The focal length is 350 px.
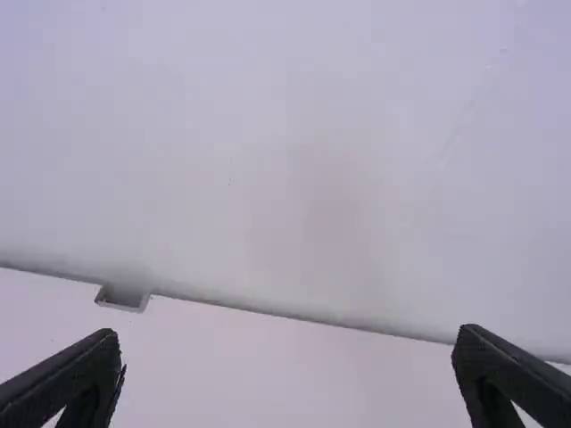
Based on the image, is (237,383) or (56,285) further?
(56,285)

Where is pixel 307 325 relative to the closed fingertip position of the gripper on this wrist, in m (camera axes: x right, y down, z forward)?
(0.029, 0.119, 0.409)

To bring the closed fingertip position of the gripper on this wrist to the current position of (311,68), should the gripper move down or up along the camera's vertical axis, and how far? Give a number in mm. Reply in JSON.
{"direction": "up", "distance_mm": 166}

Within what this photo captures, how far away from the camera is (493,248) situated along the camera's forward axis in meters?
0.43

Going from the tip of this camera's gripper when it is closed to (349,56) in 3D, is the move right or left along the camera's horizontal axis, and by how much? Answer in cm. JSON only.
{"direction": "right", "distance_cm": 5.3}

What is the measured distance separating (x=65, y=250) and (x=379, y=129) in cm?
42.8

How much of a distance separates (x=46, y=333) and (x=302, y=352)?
1.036ft

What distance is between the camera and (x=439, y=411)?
1.467 ft

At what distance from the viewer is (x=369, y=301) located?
1.644 ft

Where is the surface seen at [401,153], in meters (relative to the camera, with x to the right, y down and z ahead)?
(0.115, -0.065, 0.352)

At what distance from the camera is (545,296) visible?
18.77 inches

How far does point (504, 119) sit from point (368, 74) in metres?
0.14

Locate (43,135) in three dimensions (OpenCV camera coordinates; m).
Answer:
(-0.253, -0.086, 0.360)

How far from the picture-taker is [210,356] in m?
0.44

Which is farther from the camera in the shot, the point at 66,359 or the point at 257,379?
the point at 257,379

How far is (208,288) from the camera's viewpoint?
500 mm

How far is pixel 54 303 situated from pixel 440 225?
19.19 inches

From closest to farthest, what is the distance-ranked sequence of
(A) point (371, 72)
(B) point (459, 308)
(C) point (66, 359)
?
(C) point (66, 359)
(A) point (371, 72)
(B) point (459, 308)

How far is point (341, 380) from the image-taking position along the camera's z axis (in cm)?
45.2

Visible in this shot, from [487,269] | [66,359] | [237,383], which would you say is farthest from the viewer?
[487,269]

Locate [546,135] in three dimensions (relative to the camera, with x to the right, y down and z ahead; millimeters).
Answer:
(251, -79, 334)

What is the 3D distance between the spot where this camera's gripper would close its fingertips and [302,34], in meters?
0.27

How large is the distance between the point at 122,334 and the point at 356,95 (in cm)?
38.9

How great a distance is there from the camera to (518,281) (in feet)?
1.51

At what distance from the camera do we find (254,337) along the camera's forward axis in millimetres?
471

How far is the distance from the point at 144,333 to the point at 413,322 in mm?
381
